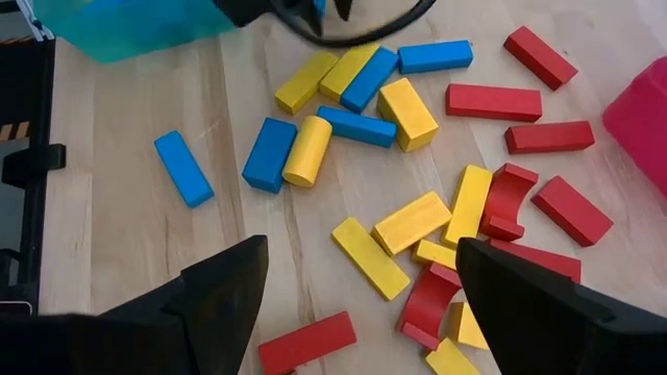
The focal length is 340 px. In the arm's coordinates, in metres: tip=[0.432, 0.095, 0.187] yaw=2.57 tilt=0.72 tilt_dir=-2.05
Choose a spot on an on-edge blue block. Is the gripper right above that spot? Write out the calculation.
On-edge blue block: at (448, 55)
Going straight down, the gripper lands at: (364, 289)
Gap right in the picture ≈ 0.095 m
Gap up in the picture ≈ 0.233 m
Picture right, in the arm's axes = (cos(yaw), sin(yaw)) = (cos(2.57), sin(2.57)) = (-0.841, 0.541)
Picture up, in the arm's axes = (-sin(yaw), cos(yaw)) = (-0.541, -0.841)
Move = gap right · picture right + gap up · picture up = 0.095 · (-0.841, 0.541) + 0.233 · (-0.541, -0.841) = (-0.206, -0.145) m
New position = tip + move = (0.432, 0.095) + (-0.206, -0.145) = (0.226, -0.050) m
Length of the move = √((-0.206)² + (-0.145)²) = 0.252 m
Lined up (within 0.02 m)? 0.252 ≥ 0.02, so no
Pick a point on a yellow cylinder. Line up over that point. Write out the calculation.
Yellow cylinder: at (311, 142)
Going straight down, the gripper lands at: (364, 289)
Gap right in the picture ≈ -0.045 m
Gap up in the picture ≈ 0.127 m
Picture right, in the arm's axes = (cos(yaw), sin(yaw)) = (cos(2.57), sin(2.57)) = (-0.841, 0.541)
Picture up, in the arm's axes = (-sin(yaw), cos(yaw)) = (-0.541, -0.841)
Move = gap right · picture right + gap up · picture up = -0.045 · (-0.841, 0.541) + 0.127 · (-0.541, -0.841) = (-0.031, -0.131) m
New position = tip + move = (0.432, 0.095) + (-0.031, -0.131) = (0.401, -0.036) m
Length of the move = √((-0.031)² + (-0.131)²) = 0.135 m
Lined up before moving (within 0.02 m)? 0.135 ≥ 0.02, so no
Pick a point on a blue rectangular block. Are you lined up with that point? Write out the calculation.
Blue rectangular block: at (360, 128)
Going straight down, the gripper lands at: (364, 289)
Gap right in the picture ≈ -0.001 m
Gap up in the picture ≈ 0.143 m
Picture right, in the arm's axes = (cos(yaw), sin(yaw)) = (cos(2.57), sin(2.57)) = (-0.841, 0.541)
Picture up, in the arm's axes = (-sin(yaw), cos(yaw)) = (-0.541, -0.841)
Move = gap right · picture right + gap up · picture up = -0.001 · (-0.841, 0.541) + 0.143 · (-0.541, -0.841) = (-0.077, -0.121) m
New position = tip + move = (0.432, 0.095) + (-0.077, -0.121) = (0.355, -0.026) m
Length of the move = √((-0.077)² + (-0.121)²) = 0.143 m
Lined up (within 0.02 m)? 0.143 ≥ 0.02, so no
